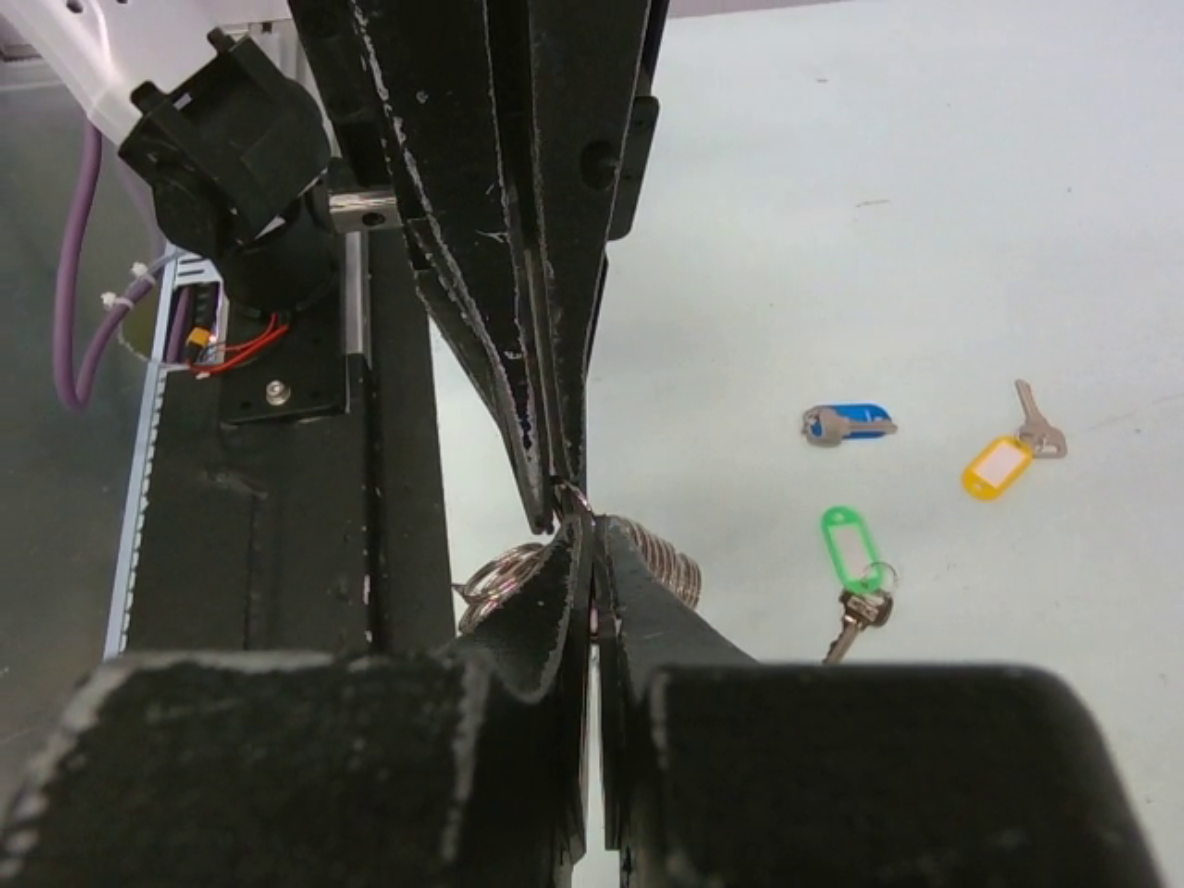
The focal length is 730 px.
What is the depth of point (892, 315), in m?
0.46
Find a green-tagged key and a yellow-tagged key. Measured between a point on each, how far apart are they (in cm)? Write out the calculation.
Green-tagged key: at (844, 528), depth ≈ 38.4 cm
Yellow-tagged key: at (1001, 463), depth ≈ 40.1 cm
Gap in the image plane ≈ 10.0 cm
Depth gap = 40.1 - 38.4 = 1.7 cm
Distance = √(gap in the image plane² + depth gap²) = √(10.0² + 1.7²) = 10.1 cm
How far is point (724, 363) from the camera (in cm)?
43.8
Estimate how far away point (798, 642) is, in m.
0.35
